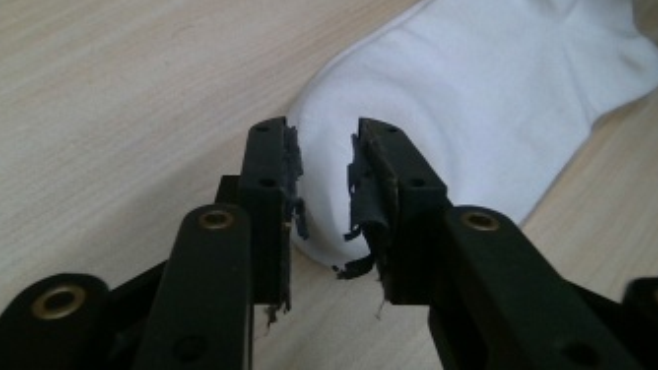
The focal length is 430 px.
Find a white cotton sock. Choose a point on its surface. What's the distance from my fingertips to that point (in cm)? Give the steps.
Where the fingertips would meet: at (324, 158), depth ≈ 11.2 cm
White cotton sock: at (493, 71), depth ≈ 16.5 cm
Ahead = object depth - fingertip depth = 16.5 - 11.2 = 5.3 cm
Right of the fingertips ≈ 7.1 cm
Down from the fingertips ≈ -3.0 cm
Total distance = √(ahead² + right² + down²) = √(5.3² + 7.1² + (-3.0)²) = 9.4 cm
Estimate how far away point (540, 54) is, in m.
0.179
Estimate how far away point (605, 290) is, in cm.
15.2
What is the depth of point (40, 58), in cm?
13.9
